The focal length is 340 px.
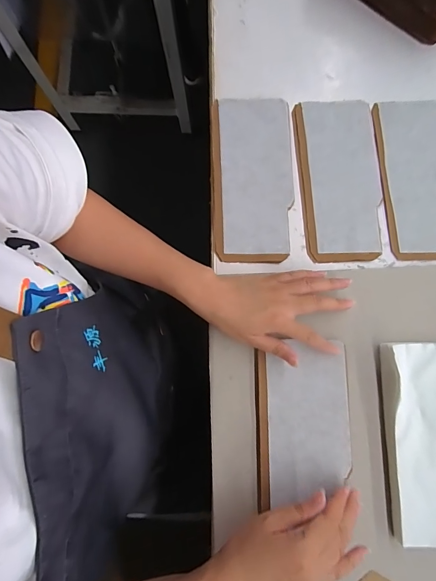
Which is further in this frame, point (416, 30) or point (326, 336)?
point (416, 30)

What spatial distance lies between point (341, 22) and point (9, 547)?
2.282 feet

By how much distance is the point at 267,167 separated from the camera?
0.444 meters

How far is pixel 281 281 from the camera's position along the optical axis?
400 millimetres

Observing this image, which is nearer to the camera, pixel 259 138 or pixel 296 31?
pixel 259 138

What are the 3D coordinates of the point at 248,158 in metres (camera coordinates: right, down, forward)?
(0.044, -0.178, 0.446)

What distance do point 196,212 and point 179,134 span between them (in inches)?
10.66

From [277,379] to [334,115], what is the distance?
36.3cm

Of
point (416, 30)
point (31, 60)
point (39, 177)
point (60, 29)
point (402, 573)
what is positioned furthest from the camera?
point (60, 29)

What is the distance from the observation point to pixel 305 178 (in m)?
0.441

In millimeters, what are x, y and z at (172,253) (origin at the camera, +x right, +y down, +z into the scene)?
(-51, -44, 396)

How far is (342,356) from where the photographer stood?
0.404 meters

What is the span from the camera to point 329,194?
1.421 feet

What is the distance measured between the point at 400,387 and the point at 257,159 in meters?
0.331

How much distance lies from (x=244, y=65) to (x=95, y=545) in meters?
0.606

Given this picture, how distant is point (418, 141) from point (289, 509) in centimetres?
47.6

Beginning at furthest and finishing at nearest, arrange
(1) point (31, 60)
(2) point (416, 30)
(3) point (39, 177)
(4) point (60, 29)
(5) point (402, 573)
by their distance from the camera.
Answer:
(4) point (60, 29) > (1) point (31, 60) > (2) point (416, 30) > (5) point (402, 573) > (3) point (39, 177)

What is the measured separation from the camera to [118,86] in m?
1.165

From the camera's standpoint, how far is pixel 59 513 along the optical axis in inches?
10.36

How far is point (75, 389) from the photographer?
0.269 meters

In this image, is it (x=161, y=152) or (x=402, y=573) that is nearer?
(x=402, y=573)

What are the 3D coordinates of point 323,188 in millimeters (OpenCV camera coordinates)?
(141, -135, 435)

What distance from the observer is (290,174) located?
1.451 ft
